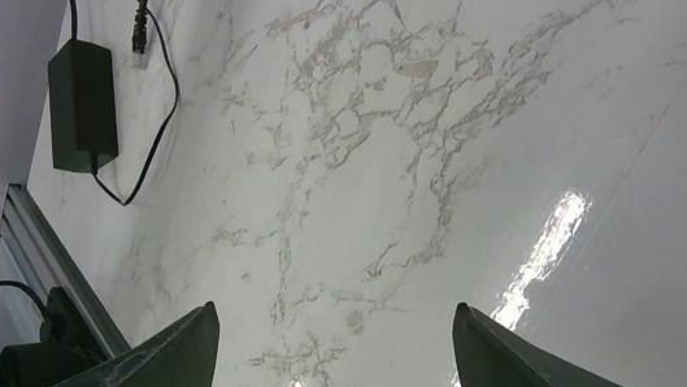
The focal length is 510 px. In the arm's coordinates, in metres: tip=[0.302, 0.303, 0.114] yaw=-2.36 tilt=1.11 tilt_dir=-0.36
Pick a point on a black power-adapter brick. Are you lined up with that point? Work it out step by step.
Black power-adapter brick: pixel (81, 88)
Where the gripper would land if lowered straight down: (484, 309)
Error right in the picture ≈ -0.352 m
Error up in the picture ≈ 0.189 m
Picture right, in the arm's axes = (cos(yaw), sin(yaw)) = (cos(-2.36), sin(-2.36)) = (-0.710, -0.704)
Picture up, in the arm's axes = (-sin(yaw), cos(yaw)) = (0.704, -0.710)
Move = error right × picture right + error up × picture up = -0.352 × (-0.710, -0.704) + 0.189 × (0.704, -0.710) = (0.383, 0.114) m
Goal = tip + move = (0.302, 0.303) + (0.383, 0.114) = (0.685, 0.417) m
Length of the move = √(0.383² + 0.114²) = 0.400 m
Lined up (within 0.02 m)? 0.400 ≥ 0.02, so no
